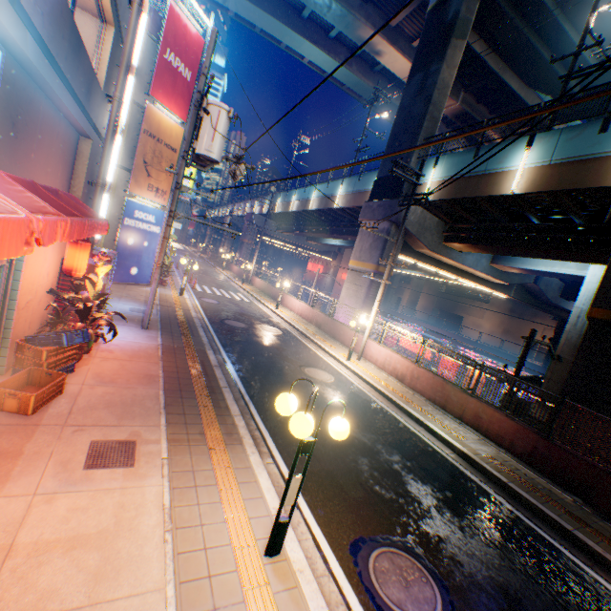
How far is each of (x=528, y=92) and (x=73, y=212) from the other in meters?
39.2

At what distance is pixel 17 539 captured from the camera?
3.32 metres

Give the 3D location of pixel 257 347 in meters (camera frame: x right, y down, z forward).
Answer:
(-2.11, 1.81, 13.35)

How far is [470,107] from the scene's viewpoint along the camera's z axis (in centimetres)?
3069

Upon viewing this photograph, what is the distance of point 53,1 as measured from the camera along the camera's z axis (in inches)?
179

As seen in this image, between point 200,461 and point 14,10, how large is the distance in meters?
6.65

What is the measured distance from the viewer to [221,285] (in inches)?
1131

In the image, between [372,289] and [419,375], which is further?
[372,289]

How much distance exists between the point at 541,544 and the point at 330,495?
4431mm

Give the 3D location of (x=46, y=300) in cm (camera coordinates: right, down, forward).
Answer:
(-646, -13, 762)

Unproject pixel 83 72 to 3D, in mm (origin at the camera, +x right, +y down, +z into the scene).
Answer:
(-4740, -4984, 6523)

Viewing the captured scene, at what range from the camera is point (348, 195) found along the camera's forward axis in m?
25.0

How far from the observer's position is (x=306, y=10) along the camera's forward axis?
25.8 m

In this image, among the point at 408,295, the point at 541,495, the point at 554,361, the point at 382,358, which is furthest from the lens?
the point at 408,295

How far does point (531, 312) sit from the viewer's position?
49.1 m

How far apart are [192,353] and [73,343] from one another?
3.98m

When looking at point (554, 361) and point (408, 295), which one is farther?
point (408, 295)

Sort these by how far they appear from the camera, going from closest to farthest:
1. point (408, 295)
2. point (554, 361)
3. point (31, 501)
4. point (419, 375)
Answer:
point (31, 501)
point (419, 375)
point (554, 361)
point (408, 295)

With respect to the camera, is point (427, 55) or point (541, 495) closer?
point (541, 495)

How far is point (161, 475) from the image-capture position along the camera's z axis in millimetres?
4738

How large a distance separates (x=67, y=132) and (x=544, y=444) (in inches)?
591

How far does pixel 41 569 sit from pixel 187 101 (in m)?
19.6

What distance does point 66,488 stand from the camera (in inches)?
160
